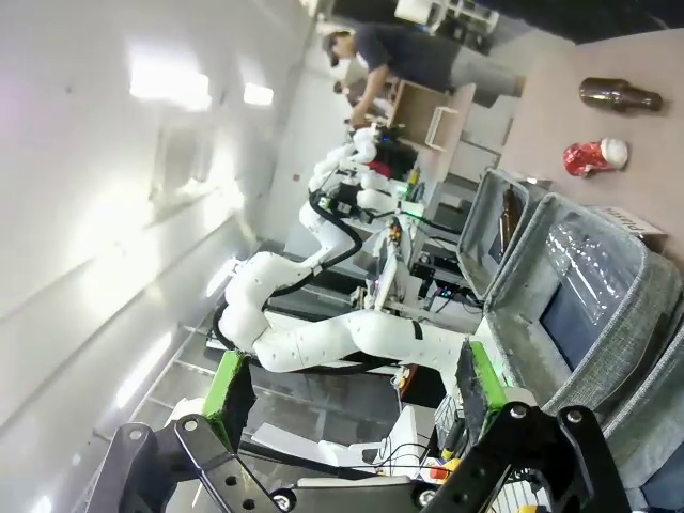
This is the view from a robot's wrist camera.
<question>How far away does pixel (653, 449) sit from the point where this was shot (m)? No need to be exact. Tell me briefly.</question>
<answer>0.3 meters.</answer>
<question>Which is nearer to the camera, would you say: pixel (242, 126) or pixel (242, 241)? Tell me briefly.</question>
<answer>Pixel (242, 126), I think.</answer>
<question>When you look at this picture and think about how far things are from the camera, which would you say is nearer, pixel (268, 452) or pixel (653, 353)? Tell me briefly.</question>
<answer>The nearer one is pixel (653, 353).</answer>
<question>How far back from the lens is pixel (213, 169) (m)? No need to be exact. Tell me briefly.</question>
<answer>Somewhere near 3.6 meters.</answer>
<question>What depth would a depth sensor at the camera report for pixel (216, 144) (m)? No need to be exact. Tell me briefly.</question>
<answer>Approximately 3.5 meters.</answer>
